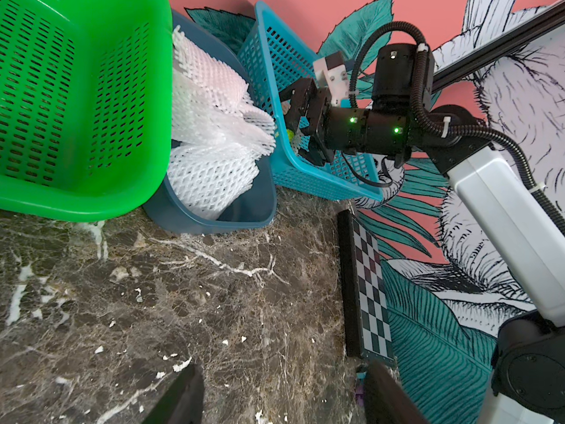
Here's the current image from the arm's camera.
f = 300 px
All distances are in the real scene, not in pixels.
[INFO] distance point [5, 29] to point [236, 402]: 16 inches
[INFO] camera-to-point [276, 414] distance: 14 inches
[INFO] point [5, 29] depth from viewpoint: 10 inches
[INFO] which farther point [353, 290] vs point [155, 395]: Point [353, 290]
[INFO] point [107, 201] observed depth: 7 inches
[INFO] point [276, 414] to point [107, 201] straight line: 12 inches
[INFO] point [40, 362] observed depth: 8 inches
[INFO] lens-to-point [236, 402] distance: 13 inches
